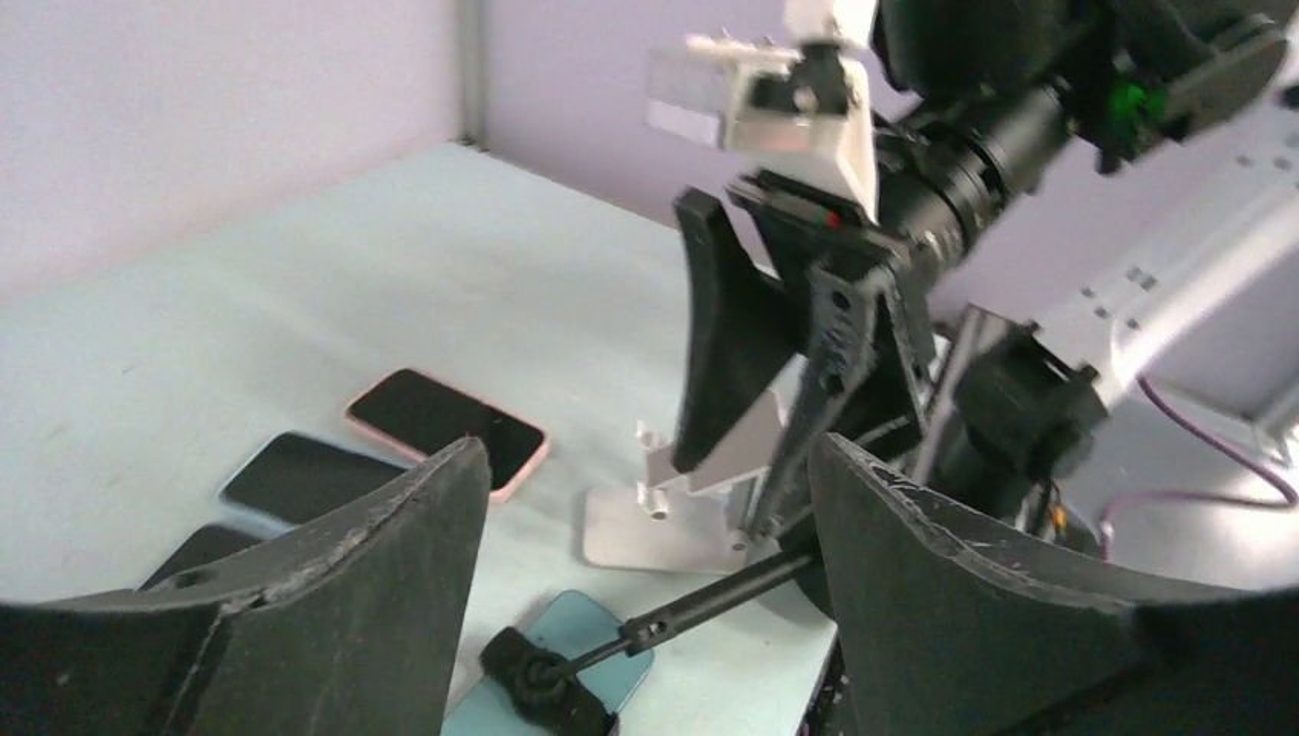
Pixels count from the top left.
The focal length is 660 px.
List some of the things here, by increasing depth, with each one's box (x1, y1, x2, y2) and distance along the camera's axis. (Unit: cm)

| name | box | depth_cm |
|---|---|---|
| silver rectangular plate | [646, 49, 734, 147] | 18.8 |
| smartphone | [219, 432, 403, 524] | 44.5 |
| smartphone | [345, 368, 550, 503] | 50.5 |

